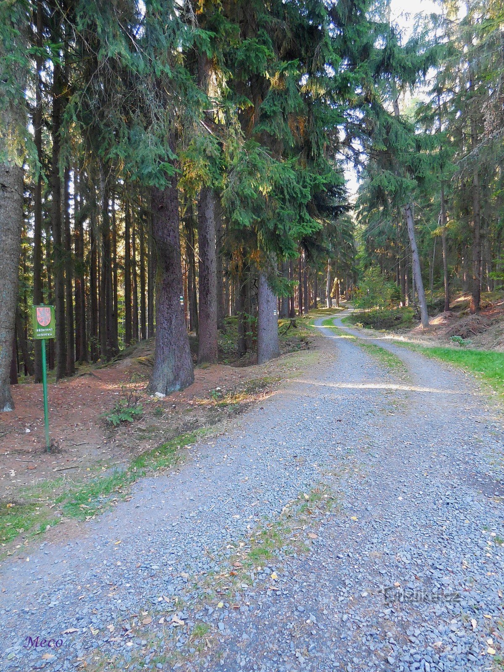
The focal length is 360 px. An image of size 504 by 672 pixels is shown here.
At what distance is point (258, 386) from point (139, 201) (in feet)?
17.8

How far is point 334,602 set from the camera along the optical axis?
2502 millimetres

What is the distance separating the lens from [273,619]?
2400mm

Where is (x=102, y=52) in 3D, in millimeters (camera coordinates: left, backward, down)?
(2279, -5441, -4324)

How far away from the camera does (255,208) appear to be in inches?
317

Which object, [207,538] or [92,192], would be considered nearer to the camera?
[207,538]

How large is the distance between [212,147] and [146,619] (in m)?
6.60

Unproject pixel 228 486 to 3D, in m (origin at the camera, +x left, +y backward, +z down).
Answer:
(0.28, -4.32, 1.82)

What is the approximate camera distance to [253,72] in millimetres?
8812

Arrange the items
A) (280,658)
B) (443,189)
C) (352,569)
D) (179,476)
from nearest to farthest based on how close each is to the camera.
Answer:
(280,658), (352,569), (179,476), (443,189)

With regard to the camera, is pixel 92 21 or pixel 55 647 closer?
pixel 55 647

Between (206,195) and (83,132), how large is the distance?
473 cm

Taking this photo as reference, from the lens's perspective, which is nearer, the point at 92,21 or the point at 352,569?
the point at 352,569

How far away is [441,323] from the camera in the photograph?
66.1 feet

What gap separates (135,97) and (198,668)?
26.3ft

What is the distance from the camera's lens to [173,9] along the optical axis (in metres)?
5.71

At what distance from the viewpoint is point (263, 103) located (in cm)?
866

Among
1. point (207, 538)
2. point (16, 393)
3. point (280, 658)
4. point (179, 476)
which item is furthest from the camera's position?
point (16, 393)

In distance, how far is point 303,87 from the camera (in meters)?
9.58

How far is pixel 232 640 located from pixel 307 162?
1107cm

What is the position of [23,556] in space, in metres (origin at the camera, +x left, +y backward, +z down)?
(2.11, -3.29, 2.04)

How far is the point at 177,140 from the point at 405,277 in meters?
29.5

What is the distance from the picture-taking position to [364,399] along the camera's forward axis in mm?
7207
